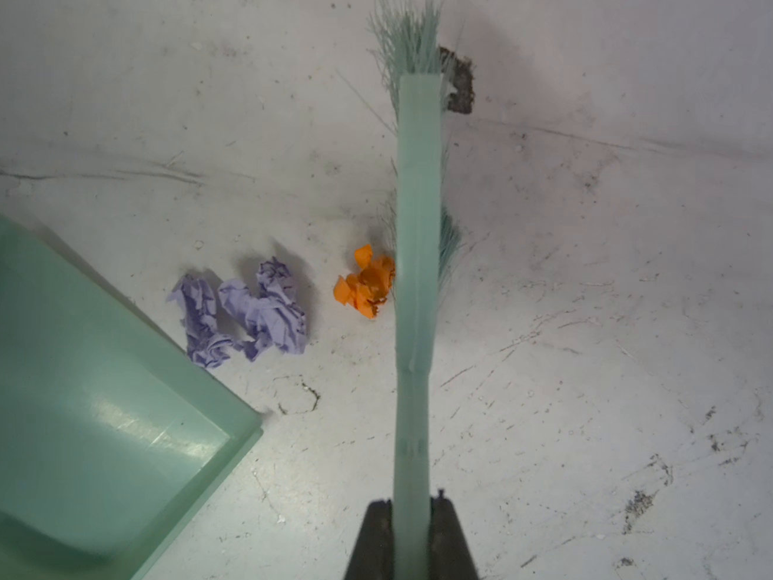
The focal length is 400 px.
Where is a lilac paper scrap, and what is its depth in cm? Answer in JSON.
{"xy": [206, 348], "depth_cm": 19.3}
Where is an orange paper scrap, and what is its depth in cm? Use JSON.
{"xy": [363, 289], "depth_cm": 19.5}
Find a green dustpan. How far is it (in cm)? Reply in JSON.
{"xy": [45, 439], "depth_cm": 18.6}
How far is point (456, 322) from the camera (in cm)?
21.2
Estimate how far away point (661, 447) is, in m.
0.241
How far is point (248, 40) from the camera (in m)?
0.183
